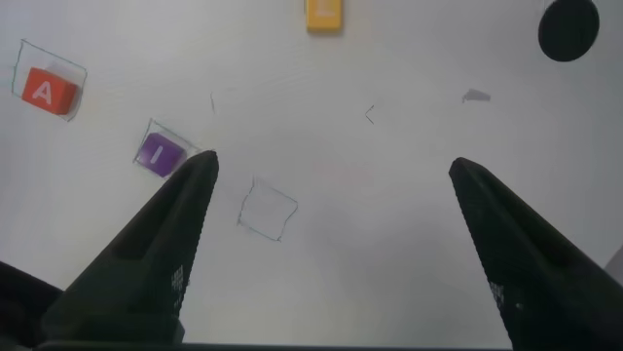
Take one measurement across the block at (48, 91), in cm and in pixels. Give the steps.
Actual span ≈ 3.1 cm
Edges: (42, 107), (56, 75)
Span in the image = √((56 − 42)² + (107 − 75)²) = 35 px
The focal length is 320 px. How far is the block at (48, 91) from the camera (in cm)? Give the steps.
Distance from the camera = focal length × actual span / span in the image = 320 × 3.1 / 35 = 28.3 cm
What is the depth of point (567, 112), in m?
0.31
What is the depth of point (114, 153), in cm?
29.5
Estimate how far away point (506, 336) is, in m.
0.36
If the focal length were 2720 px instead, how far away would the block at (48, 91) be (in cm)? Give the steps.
Distance from the camera = focal length × actual span / span in the image = 2720 × 3.1 / 35 = 240.9 cm
